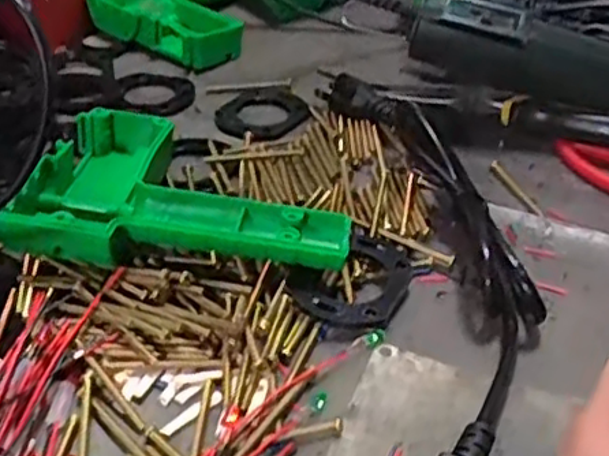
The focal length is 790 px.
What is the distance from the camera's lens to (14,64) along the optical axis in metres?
0.536

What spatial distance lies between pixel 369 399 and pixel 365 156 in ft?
0.612

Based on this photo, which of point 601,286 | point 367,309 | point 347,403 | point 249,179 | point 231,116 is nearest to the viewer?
point 347,403

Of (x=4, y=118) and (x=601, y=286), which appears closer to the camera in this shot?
(x=601, y=286)

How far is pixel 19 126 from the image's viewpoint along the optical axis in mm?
463

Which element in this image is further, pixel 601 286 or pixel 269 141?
pixel 269 141

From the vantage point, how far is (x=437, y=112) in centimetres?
49.1

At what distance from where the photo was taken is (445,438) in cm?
28.9

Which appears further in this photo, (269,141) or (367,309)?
(269,141)

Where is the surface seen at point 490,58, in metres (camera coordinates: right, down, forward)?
(0.110, -0.100, 0.466)

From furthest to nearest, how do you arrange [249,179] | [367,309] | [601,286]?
[249,179] → [601,286] → [367,309]

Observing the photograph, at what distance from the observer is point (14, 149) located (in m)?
0.453

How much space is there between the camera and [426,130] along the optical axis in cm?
40.9

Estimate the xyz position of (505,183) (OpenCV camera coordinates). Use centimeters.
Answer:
(11.3, -2.5, 44.2)

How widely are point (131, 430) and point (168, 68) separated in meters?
0.334

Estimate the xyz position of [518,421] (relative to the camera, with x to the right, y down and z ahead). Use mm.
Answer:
(81, 73, 296)

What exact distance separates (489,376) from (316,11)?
0.367 metres

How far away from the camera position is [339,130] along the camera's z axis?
0.473 m

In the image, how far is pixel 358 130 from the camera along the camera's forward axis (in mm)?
478

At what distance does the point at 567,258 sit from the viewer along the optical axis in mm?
388

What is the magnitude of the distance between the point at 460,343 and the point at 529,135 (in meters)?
0.190

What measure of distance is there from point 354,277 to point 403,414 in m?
0.085

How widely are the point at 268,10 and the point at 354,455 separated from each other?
43.2cm
